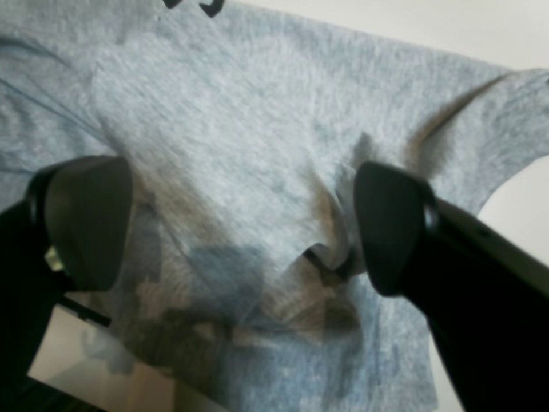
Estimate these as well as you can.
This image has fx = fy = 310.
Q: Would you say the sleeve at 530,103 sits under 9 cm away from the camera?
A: No
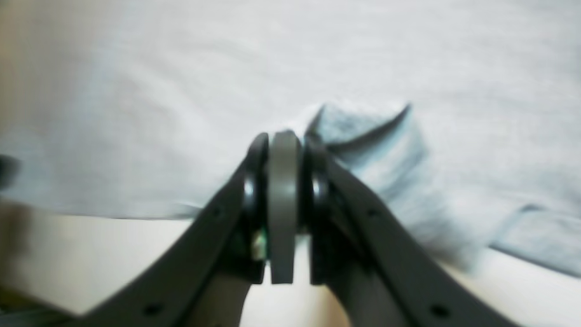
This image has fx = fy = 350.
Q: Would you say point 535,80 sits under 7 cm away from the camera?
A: No
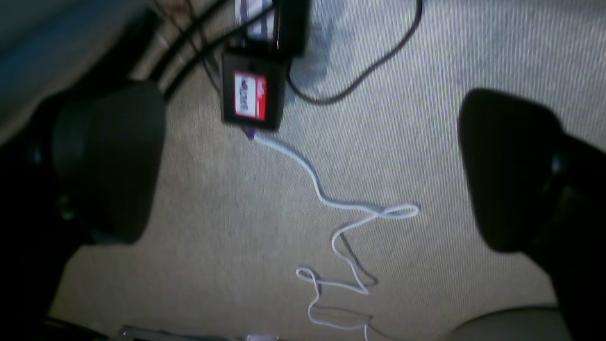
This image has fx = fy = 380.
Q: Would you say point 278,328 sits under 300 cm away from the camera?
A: Yes
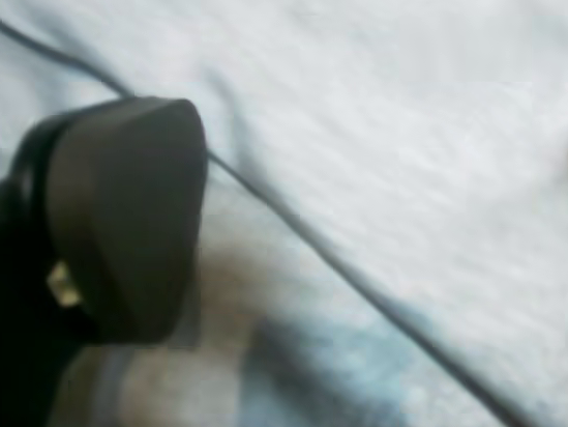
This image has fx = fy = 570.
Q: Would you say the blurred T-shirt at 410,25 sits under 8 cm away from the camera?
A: No
